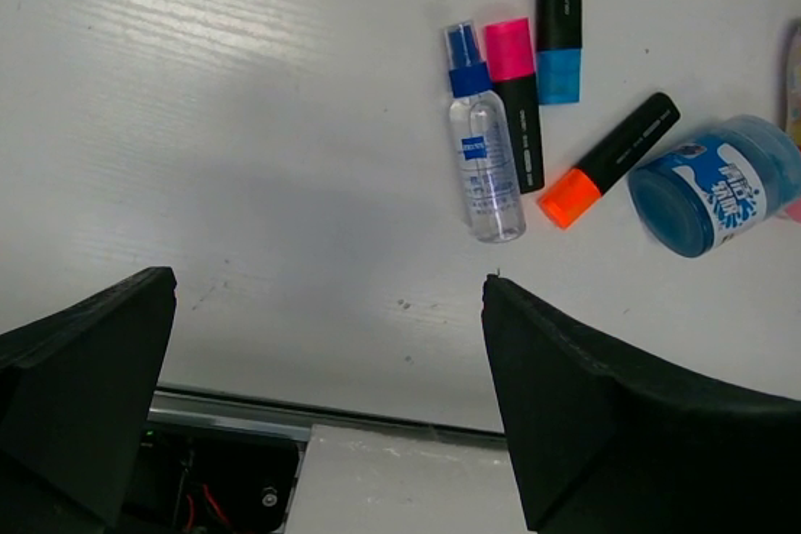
Where does the orange-capped marker at pixel (619, 151) sit, left or right, with respect to the gripper?
Right, judging by the image.
What's the approach distance from the fingertips to the orange-capped marker at pixel (619, 151)?
About 179 millimeters.
